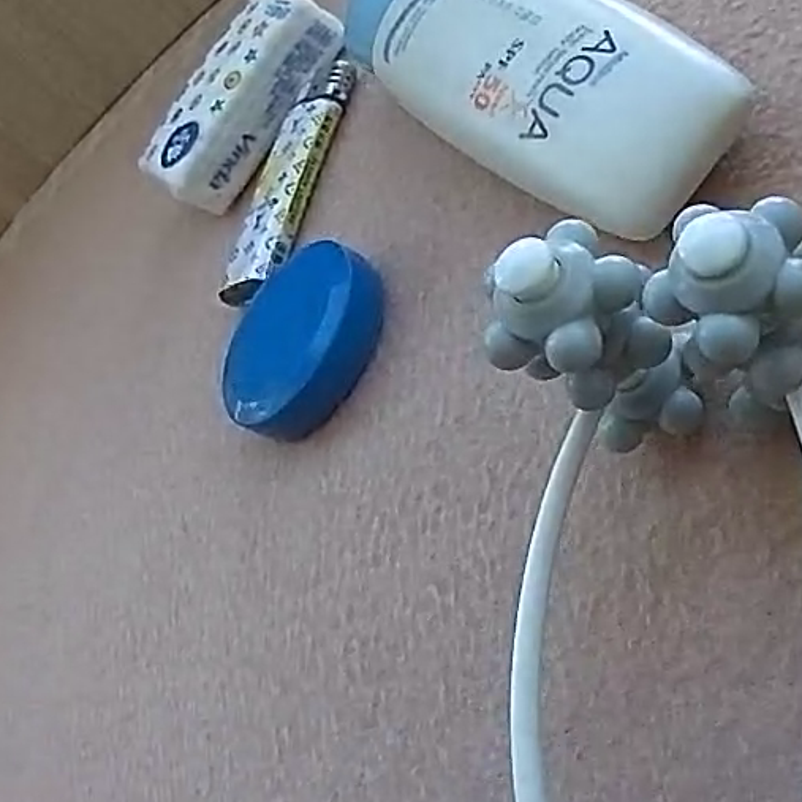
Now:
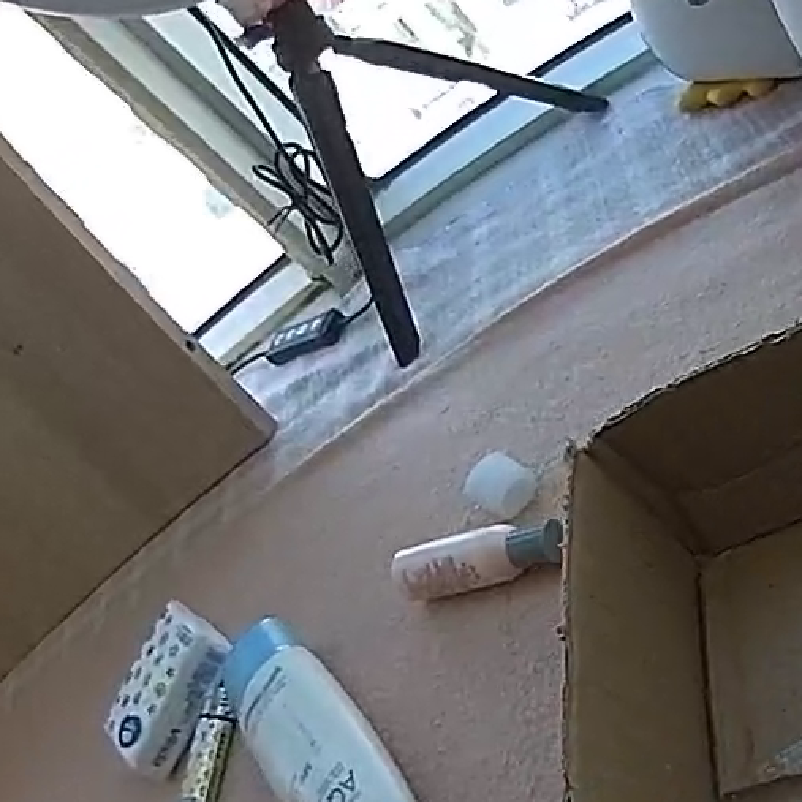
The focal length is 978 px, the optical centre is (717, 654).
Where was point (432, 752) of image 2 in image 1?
[733, 36]
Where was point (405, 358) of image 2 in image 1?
out of view
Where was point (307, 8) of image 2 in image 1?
out of view
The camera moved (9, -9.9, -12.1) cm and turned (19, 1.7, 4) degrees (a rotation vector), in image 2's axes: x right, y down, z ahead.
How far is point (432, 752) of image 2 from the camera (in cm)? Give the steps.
Match in image 1: (733, 36)
Lens distortion: too large to triangulate
Depth ≈ 32.8 cm
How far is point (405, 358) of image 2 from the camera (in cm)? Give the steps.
Match in image 1: out of view, so can't triangulate
Depth ≈ 46.8 cm
